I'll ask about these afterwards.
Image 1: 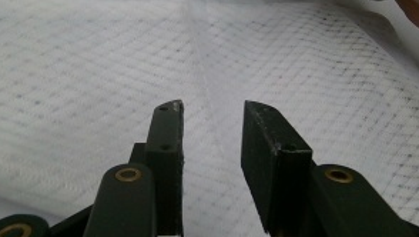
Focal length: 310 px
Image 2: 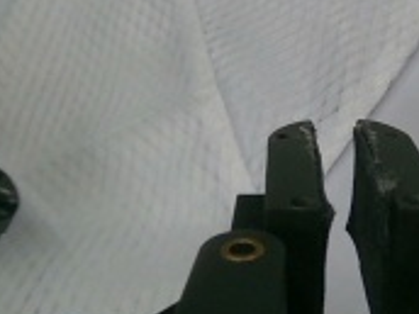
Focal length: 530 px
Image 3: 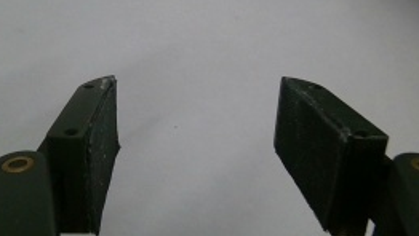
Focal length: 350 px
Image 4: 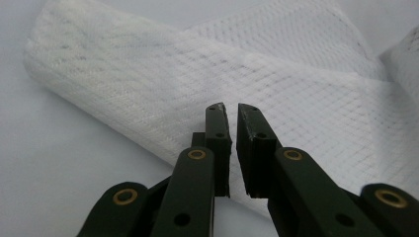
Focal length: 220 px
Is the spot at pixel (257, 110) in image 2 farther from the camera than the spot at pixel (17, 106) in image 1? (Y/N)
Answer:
Y
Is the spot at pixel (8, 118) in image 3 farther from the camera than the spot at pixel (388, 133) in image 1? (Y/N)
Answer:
N
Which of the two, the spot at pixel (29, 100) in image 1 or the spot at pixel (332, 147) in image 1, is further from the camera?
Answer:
spot at pixel (332, 147) in image 1
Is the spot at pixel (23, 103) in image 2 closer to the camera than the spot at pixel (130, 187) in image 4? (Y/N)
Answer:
N
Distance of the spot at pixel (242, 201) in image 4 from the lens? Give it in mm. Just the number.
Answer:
104
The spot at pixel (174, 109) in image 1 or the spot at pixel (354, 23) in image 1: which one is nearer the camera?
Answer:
spot at pixel (174, 109) in image 1
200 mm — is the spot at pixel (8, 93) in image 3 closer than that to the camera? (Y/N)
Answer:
Y
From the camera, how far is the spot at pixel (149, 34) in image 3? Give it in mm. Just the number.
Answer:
168
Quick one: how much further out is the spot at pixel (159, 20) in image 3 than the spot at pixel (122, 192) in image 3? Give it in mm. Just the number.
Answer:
34
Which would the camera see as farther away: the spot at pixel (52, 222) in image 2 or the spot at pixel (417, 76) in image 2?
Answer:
spot at pixel (52, 222) in image 2
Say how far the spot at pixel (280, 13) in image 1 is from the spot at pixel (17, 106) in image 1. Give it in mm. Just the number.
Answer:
173
